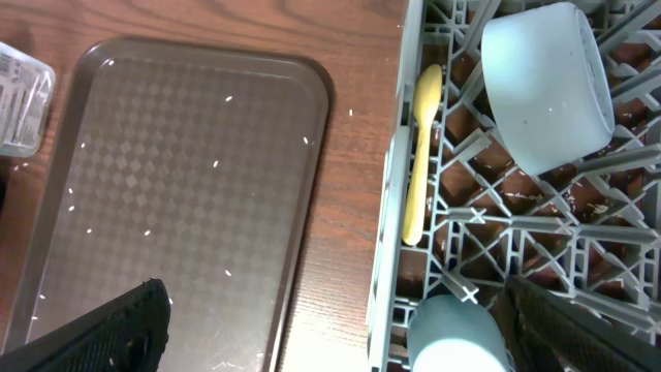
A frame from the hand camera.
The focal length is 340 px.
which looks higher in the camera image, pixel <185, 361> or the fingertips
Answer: The fingertips.
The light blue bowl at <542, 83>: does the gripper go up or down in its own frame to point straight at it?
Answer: Up.
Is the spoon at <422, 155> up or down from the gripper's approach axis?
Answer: Down.
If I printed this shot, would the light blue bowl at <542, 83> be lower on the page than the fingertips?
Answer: No.
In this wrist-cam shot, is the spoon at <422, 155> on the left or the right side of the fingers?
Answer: Right.
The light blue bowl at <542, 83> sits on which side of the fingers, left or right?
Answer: Right.
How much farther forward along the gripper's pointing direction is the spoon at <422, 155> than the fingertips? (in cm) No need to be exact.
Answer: Around 20 cm.
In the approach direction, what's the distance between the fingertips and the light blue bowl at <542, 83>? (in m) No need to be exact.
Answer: Around 0.13 m.
